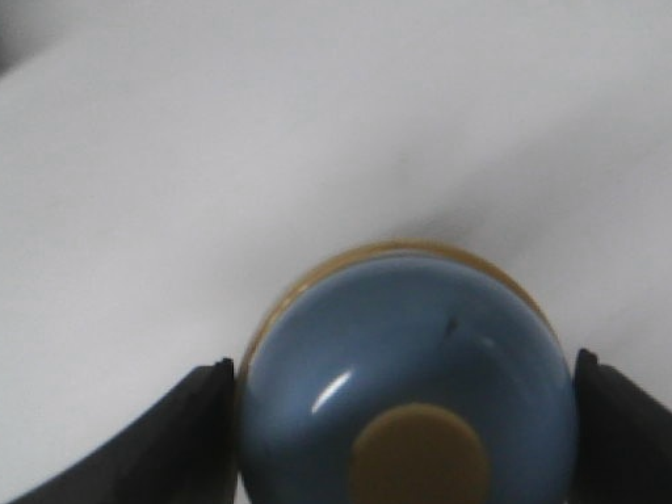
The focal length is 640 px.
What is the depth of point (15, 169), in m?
0.171
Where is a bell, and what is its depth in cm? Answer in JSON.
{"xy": [403, 421], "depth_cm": 8.6}
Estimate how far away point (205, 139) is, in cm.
17.5
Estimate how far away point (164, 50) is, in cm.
17.7
